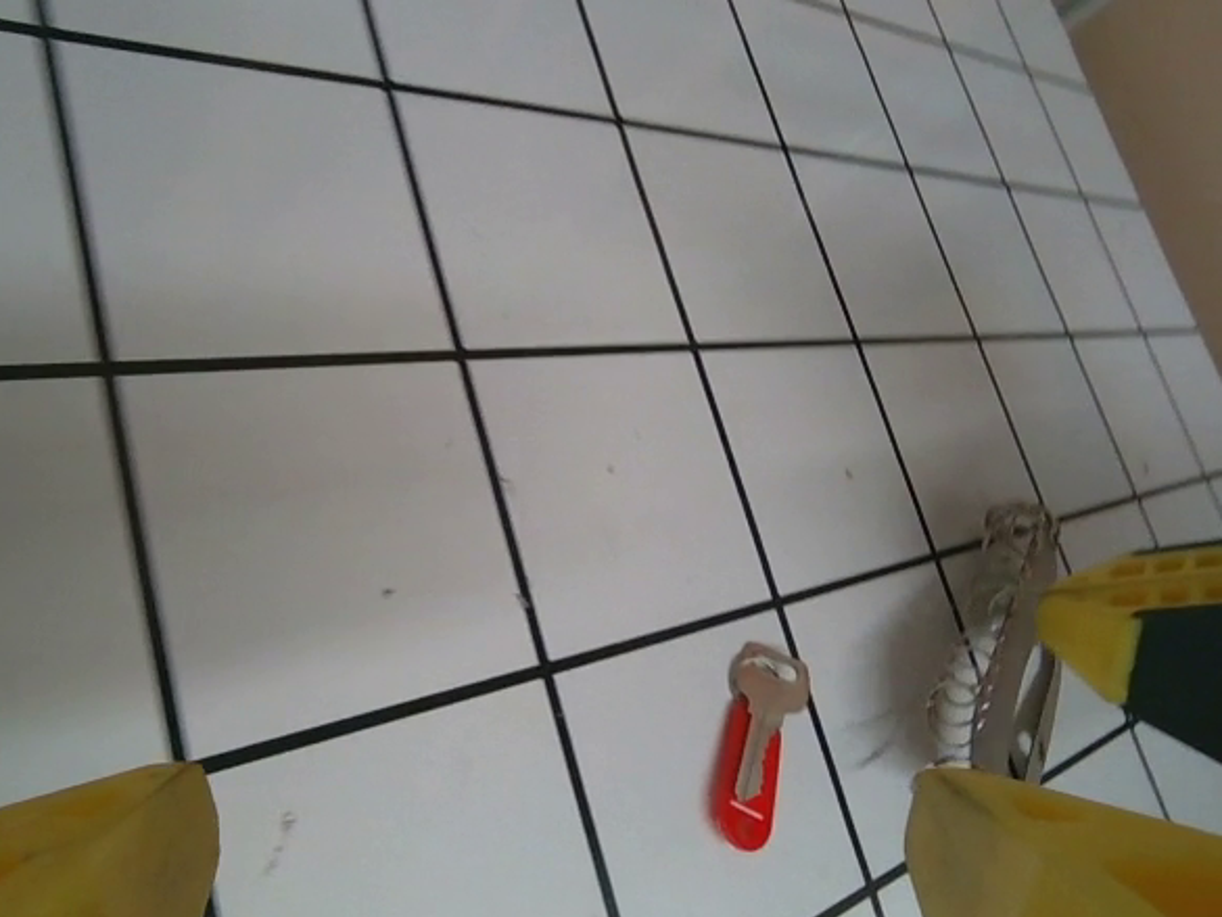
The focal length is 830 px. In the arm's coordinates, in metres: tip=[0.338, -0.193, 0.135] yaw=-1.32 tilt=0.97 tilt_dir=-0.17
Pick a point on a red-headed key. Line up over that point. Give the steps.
Red-headed key: pixel (748, 769)
Where the gripper would land: (285, 824)
Error right in the picture ≈ 0.140 m
Error up in the picture ≈ 0.018 m
Picture right, in the arm's axes = (cos(yaw), sin(yaw)) = (cos(-1.32), sin(-1.32)) = (0.248, -0.969)
Picture up, in the arm's axes = (-sin(yaw), cos(yaw)) = (0.969, 0.248)
Move = error right × picture right + error up × picture up = 0.140 × (0.248, -0.969) + 0.018 × (0.969, 0.248) = (0.052, -0.131) m
Goal = tip + move = (0.338, -0.193) + (0.052, -0.131) = (0.390, -0.324) m
Length of the move = √(0.052² + (-0.131)²) = 0.141 m
Lined up before moving (within 0.02 m)? 0.141 ≥ 0.02, so no
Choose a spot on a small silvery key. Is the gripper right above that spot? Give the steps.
Small silvery key: pixel (769, 684)
Where the gripper would land: (285, 824)
Error right in the picture ≈ 0.151 m
Error up in the picture ≈ 0.046 m
Picture right, in the arm's axes = (cos(yaw), sin(yaw)) = (cos(-1.32), sin(-1.32)) = (0.248, -0.969)
Picture up, in the arm's axes = (-sin(yaw), cos(yaw)) = (0.969, 0.248)
Move = error right × picture right + error up × picture up = 0.151 × (0.248, -0.969) + 0.046 × (0.969, 0.248) = (0.082, -0.135) m
Goal = tip + move = (0.338, -0.193) + (0.082, -0.135) = (0.420, -0.328) m
Length of the move = √(0.082² + (-0.135)²) = 0.158 m
Lined up (within 0.02 m)? 0.158 ≥ 0.02, so no
